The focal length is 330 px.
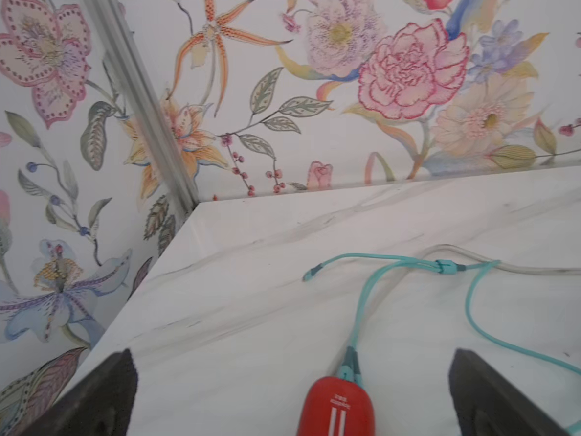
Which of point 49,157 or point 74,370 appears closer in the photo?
point 49,157

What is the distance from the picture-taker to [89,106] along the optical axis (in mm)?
477

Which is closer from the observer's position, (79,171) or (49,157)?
(49,157)

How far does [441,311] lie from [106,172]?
491mm

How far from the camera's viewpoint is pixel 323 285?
1.313 feet

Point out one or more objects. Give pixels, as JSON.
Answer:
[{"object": "teal cable", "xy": [363, 306]}]

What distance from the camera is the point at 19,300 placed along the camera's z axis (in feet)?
1.295

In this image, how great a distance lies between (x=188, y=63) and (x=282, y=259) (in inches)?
13.38

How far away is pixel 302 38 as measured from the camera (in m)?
0.475

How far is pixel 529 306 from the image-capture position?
31.8cm

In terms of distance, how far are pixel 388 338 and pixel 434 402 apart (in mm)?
63

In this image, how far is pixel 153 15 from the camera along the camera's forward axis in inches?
19.53

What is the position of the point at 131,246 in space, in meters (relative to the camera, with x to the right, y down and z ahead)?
(-0.260, 0.042, 0.549)

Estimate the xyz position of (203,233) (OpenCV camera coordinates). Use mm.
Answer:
(-143, 21, 547)

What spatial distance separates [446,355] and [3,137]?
1.686ft

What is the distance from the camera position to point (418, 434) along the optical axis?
264 mm

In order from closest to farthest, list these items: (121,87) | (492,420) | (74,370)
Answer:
(492,420) → (74,370) → (121,87)

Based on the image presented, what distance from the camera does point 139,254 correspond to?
56.5 centimetres
